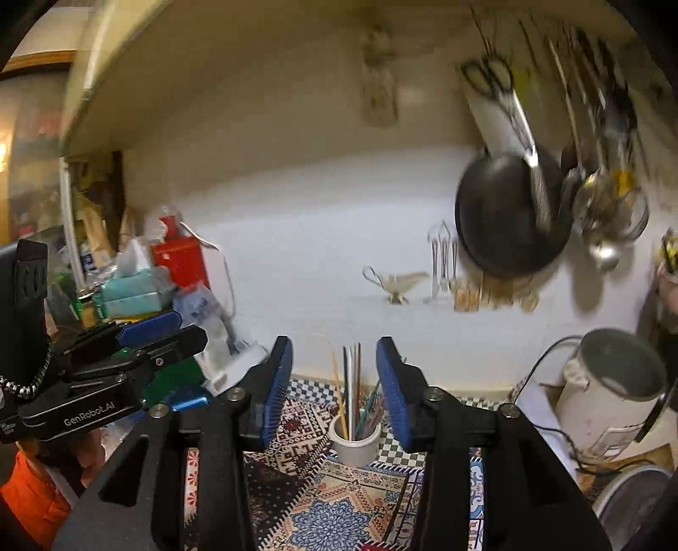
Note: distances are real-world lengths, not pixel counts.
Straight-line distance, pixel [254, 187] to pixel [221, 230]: 0.155 m.
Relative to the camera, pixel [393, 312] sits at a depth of 0.527 m.
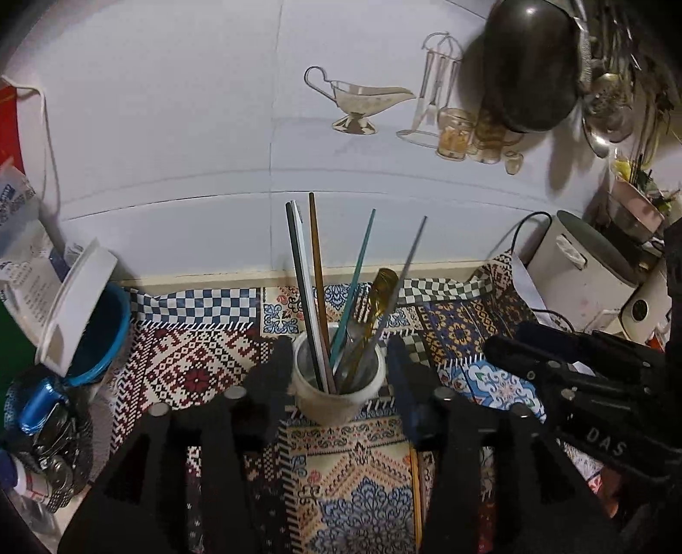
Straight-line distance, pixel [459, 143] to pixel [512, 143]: 0.111 m.
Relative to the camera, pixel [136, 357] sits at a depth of 0.282 m.
